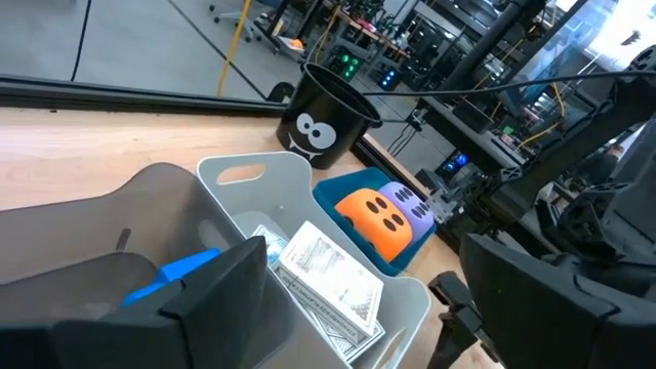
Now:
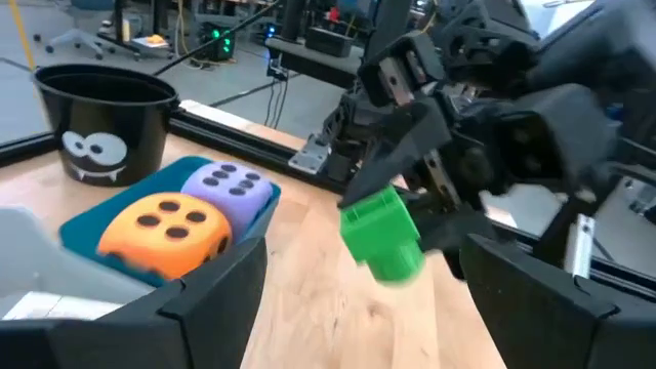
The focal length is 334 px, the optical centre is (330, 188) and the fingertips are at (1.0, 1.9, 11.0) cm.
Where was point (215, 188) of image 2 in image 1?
[403, 203]
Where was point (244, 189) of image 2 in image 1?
[420, 213]
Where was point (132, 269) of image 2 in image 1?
[357, 235]
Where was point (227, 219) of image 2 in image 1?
[411, 230]
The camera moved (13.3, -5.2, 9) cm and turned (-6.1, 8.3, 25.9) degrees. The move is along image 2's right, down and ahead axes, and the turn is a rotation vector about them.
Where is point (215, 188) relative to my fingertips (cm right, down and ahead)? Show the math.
In image 1: (403, 203)
Lens distortion: small
With the camera's turn undone = (403, 203) rotated by (6.1, -8.3, -25.9) degrees = (347, 146)
Shift in x = 347 - 215 = 132 px
Pixels from centre = 347 - 330 = 17 px
Depth = (focal length * move right - pixels from centre * move ahead) / shift = (334 * 13.3 - 17 * 9) / 132 = (4442.2 - 153) / 132 = 4289.2 / 132 = 32.5 cm
Right of the camera = (x - centre x) * depth / focal length = (215 - 330) * 32.5 / 334 = -11.2 cm
Down from the camera = (y - centre y) * depth / focal length = (188 - 188) * 32.5 / 334 = 0.0 cm
Offset = (right, down, depth) - fingertips = (-11.2, 0.0, 32.5) - (1.0, 1.9, 11.0) = (-12.2, -1.9, 21.5) cm
Between the fingers? no
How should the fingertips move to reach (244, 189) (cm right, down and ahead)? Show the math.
In image 1: (420, 213)
Lens distortion: small
With the camera's turn undone = (420, 213) rotated by (6.1, -8.3, -25.9) degrees = (365, 148)
Shift in x = 365 - 244 = 121 px
Pixels from centre = 365 - 330 = 35 px
Depth = (focal length * move right - pixels from centre * move ahead) / shift = (334 * 13.3 - 35 * 9) / 121 = (4442.2 - 315) / 121 = 4127.2 / 121 = 34.1 cm
Right of the camera = (x - centre x) * depth / focal length = (244 - 330) * 34.1 / 334 = -8.8 cm
Down from the camera = (y - centre y) * depth / focal length = (189 - 188) * 34.1 / 334 = 0.1 cm
Offset = (right, down, depth) - fingertips = (-8.8, 0.1, 34.1) - (1.0, 1.9, 11.0) = (-9.8, -1.8, 23.1) cm
Between the fingers? no
